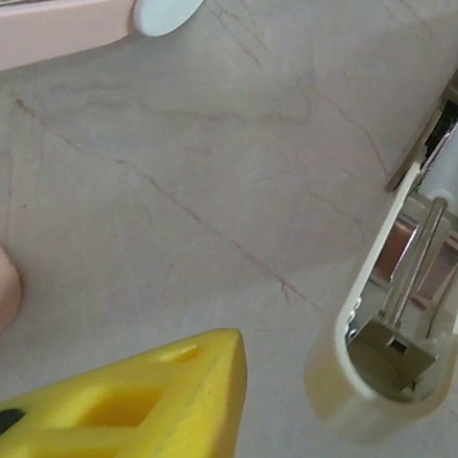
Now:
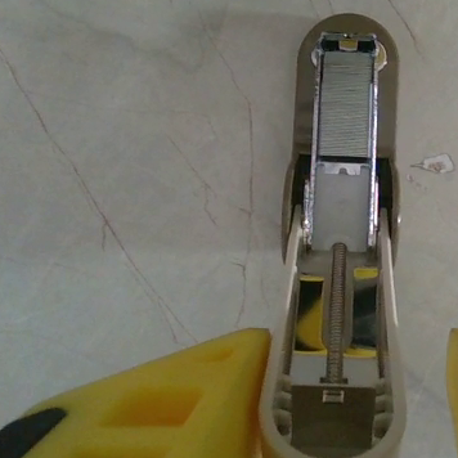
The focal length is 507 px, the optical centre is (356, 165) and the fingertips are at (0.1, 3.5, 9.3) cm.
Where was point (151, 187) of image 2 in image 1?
[309, 239]
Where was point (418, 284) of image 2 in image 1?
out of view
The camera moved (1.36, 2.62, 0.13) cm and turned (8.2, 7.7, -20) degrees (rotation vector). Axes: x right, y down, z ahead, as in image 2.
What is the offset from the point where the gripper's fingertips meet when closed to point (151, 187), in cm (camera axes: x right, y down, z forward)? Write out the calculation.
Same point in image 1: (309, 239)
Lens distortion: small
Corrected for the turn = (309, 239) rotated by (-8.2, -7.7, 20) degrees = (201, 282)
Shift in y = 282 - 187 = 95 px
Pixels from centre = 282 - 165 = 117 px
Depth = (focal length × move down - pixels from centre × move ahead) / shift = (507 × 2.62 - 117 × 0.13) / 95 = (1328.34 - 15.21) / 95 = 1313.13 / 95 = 13.8 cm
Right of the camera = (x - centre x) × depth / focal length = (151 - 356) × 13.8 / 507 = -5.6 cm
Down from the camera = (y - centre y) × depth / focal length = (187 - 165) × 13.8 / 507 = 0.6 cm
From the fingertips = (right, down, depth) - fingertips = (-5.6, 0.6, 13.8) - (0.1, 3.5, 9.3) = (-5.7, -2.9, 4.5) cm
Between the fingers? no
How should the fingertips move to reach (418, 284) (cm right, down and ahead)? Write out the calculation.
Same point in image 1: out of view, so can't triangulate
Depth ≈ 13.9 cm
Right of the camera = (x - centre x) × depth / focal length = (418 - 356) × 13.9 / 507 = 1.7 cm
Down from the camera = (y - centre y) × depth / focal length = (284 - 165) × 13.9 / 507 = 3.3 cm
From the fingertips = (right, down, depth) - fingertips = (1.7, 3.3, 13.9) - (0.1, 3.5, 9.3) = (1.6, -0.2, 4.6) cm
Between the fingers? no
